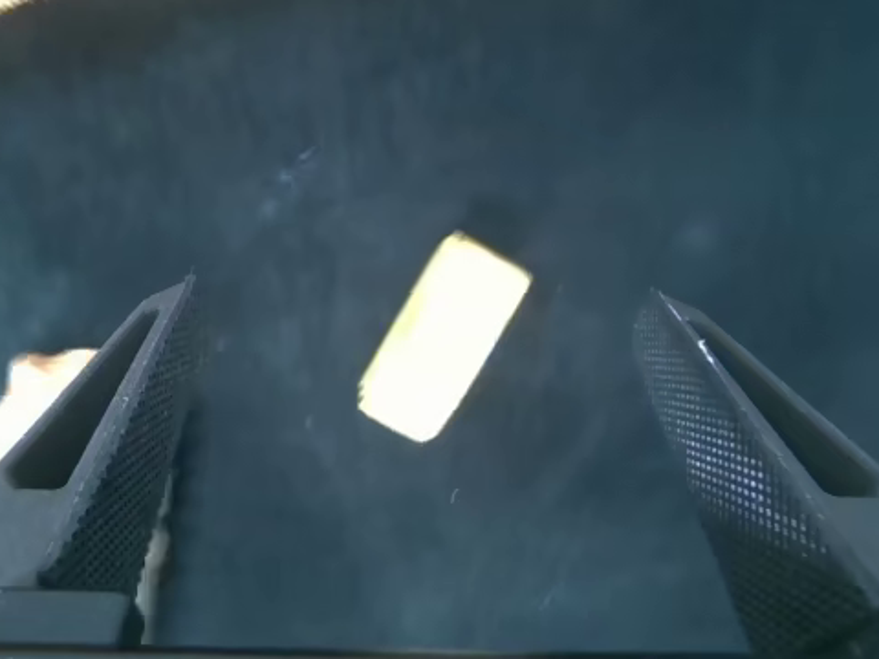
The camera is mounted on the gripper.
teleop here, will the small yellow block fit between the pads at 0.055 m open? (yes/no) Yes.
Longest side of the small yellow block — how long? About 0.067 m.
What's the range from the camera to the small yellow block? About 0.189 m.
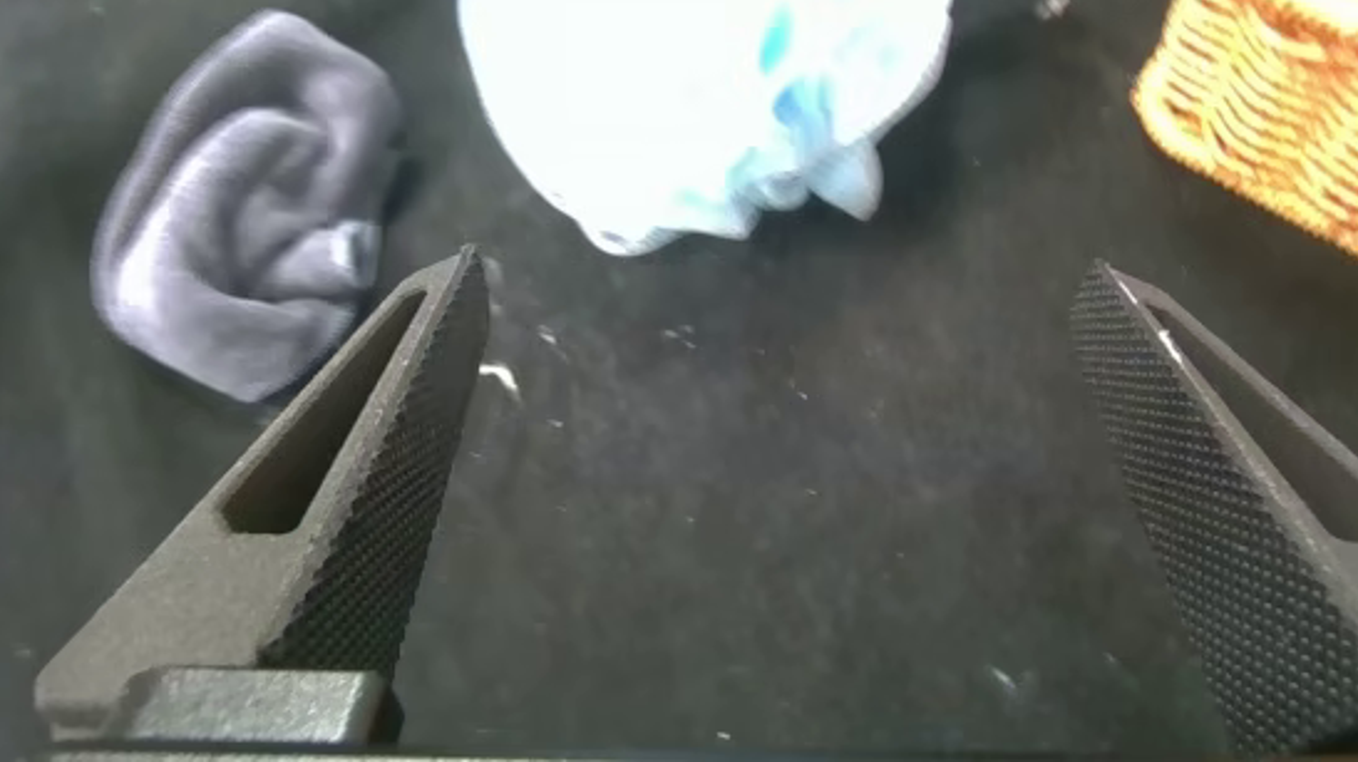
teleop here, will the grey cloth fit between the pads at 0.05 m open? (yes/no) No.
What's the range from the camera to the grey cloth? About 0.270 m.
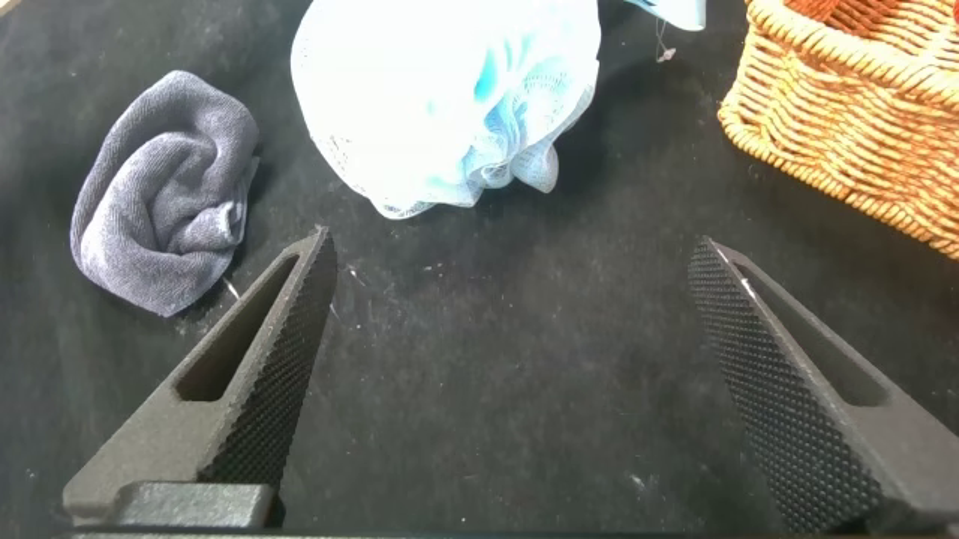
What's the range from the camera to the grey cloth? About 0.262 m.
